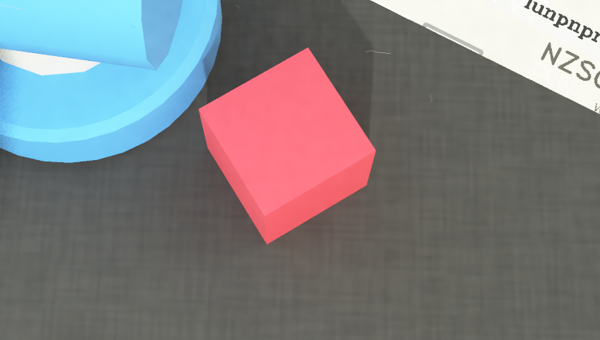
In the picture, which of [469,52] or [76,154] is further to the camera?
[469,52]

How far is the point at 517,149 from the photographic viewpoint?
0.451 metres

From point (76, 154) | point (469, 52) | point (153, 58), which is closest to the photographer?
point (153, 58)

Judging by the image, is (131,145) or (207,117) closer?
(207,117)

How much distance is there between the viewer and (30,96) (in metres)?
0.418

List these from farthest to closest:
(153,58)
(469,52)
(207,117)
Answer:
(469,52) → (207,117) → (153,58)

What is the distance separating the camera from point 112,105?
16.43 inches

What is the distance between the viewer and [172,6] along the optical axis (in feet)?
1.286

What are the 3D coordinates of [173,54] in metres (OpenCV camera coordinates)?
(-0.050, -0.045, 0.423)

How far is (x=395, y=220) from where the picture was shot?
44.2cm

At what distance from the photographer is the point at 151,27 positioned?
35.6 centimetres

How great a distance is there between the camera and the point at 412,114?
0.455m

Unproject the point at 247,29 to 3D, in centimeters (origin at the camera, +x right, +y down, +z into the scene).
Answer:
(-2.3, -6.1, 46.5)

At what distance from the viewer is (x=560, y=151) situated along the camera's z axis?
0.451 meters

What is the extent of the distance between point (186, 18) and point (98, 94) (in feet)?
0.152

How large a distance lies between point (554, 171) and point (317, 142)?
111 millimetres

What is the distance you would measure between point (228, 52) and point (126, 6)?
0.128 meters

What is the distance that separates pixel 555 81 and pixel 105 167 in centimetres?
19.4

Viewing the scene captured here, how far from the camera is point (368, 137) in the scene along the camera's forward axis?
0.452 m

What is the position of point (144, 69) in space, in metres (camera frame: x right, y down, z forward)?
(-0.061, -0.039, 0.422)

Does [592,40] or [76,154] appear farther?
[592,40]

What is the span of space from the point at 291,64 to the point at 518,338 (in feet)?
0.465

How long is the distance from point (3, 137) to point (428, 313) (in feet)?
0.597
